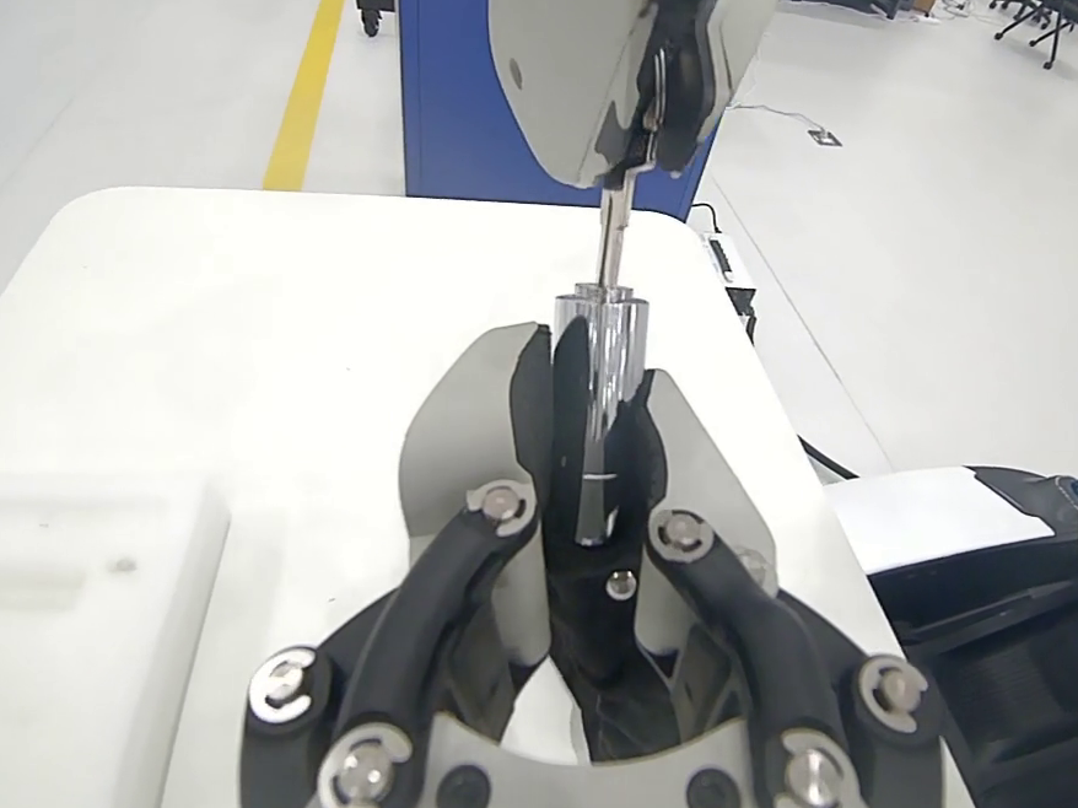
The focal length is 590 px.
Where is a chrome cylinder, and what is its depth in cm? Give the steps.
Location: (612, 316)
Opposite edges: (601, 286), (601, 543)
Size in the image = 543 − 286 = 257 px
True size ≈ 5.2 cm
Depth = focal length × true size ÷ size in the image = 590 × 5.2 ÷ 257 = 11.9 cm
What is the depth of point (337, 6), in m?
2.475
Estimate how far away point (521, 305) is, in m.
0.515
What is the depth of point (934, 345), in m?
1.715
